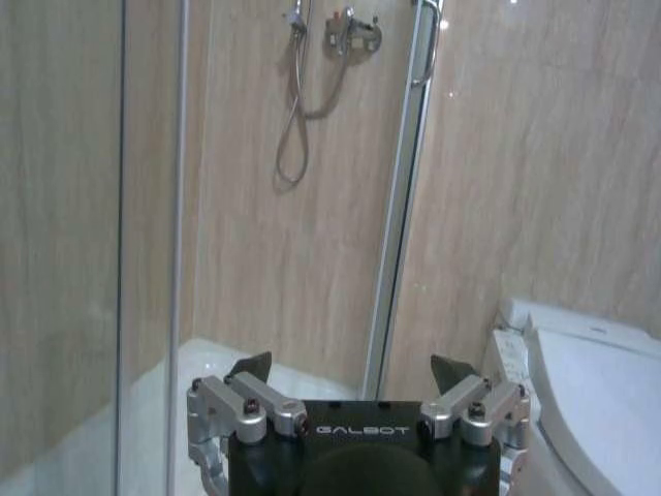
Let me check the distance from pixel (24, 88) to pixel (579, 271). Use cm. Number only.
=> 166.0
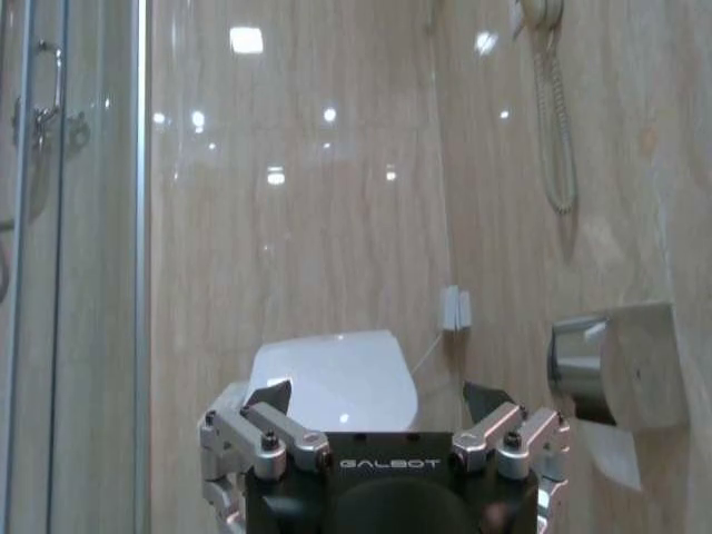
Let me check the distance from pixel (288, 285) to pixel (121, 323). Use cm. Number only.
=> 55.3
